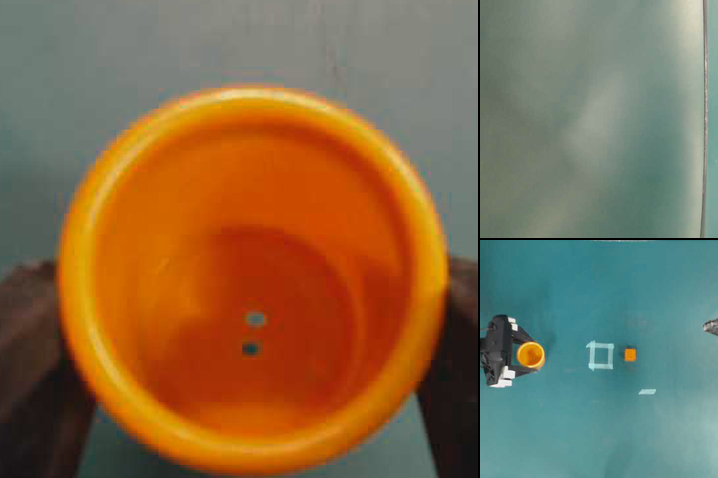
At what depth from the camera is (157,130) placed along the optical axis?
0.13 meters

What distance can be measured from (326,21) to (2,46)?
81 mm

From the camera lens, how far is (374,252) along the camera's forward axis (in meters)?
0.14

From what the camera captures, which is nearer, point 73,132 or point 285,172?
point 285,172

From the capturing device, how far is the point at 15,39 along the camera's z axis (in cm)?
20.7

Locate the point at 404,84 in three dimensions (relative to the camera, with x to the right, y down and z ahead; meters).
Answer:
(0.041, -0.038, 0.205)

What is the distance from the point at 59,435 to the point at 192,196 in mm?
48

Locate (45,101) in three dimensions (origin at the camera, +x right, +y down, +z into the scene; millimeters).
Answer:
(-47, -33, 202)

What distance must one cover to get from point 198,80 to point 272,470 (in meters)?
0.12

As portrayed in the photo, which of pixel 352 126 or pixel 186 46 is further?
pixel 186 46

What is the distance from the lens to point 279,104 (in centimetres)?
13.0

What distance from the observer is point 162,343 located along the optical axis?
0.16 meters

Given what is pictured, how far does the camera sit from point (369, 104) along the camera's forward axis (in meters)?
0.20

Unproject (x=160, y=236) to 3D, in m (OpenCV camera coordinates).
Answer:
(-0.014, 0.000, 0.152)

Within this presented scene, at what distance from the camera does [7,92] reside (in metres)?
0.20

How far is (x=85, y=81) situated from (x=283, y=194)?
7.5cm

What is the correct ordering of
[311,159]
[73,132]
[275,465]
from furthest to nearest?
[73,132] → [311,159] → [275,465]

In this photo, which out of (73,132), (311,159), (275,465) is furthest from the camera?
(73,132)

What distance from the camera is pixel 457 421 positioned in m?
0.12

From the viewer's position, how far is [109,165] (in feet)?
0.41

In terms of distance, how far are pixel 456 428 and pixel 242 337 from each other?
0.173 ft

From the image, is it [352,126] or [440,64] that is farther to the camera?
[440,64]

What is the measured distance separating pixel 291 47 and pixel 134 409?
119 millimetres
